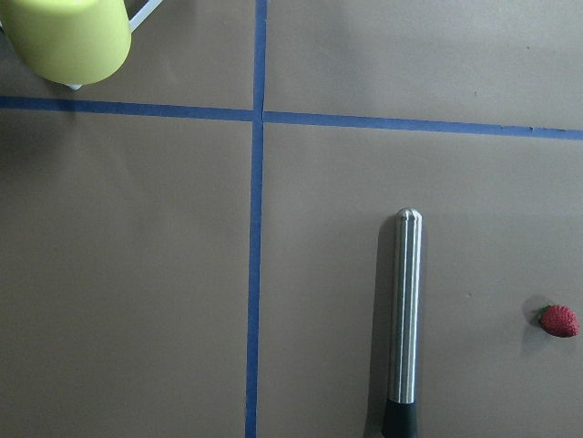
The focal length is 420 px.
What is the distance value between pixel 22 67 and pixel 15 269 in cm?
16.6

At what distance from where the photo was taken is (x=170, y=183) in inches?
14.33

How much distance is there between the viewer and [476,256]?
0.405 meters

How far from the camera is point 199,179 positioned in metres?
0.367

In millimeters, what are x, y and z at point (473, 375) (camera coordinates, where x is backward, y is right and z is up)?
(-408, 175, -148)

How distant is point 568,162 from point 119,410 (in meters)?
0.477

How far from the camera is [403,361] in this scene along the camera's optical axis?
0.377 metres

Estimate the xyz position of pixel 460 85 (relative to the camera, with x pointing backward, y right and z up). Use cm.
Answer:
(-39.8, 15.8, 12.8)

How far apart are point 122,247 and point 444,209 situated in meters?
0.293

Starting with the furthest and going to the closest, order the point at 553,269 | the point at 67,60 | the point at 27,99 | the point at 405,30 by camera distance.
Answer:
the point at 553,269 > the point at 405,30 > the point at 27,99 > the point at 67,60

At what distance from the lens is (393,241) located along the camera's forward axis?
39.3 centimetres

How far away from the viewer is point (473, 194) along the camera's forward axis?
1.322 feet

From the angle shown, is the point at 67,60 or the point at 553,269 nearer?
the point at 67,60

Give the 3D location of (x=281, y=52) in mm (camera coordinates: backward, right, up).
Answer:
(-374, -9, 149)

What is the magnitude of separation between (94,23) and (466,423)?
44.6cm

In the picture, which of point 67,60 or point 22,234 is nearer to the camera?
point 67,60

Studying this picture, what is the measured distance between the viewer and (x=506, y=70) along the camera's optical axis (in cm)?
40.4

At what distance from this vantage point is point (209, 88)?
0.366 meters

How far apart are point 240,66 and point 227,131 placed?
5.8cm

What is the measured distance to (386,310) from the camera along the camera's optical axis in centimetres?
39.4

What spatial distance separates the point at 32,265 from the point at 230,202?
170 mm

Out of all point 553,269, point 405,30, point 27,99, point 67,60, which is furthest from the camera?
point 553,269
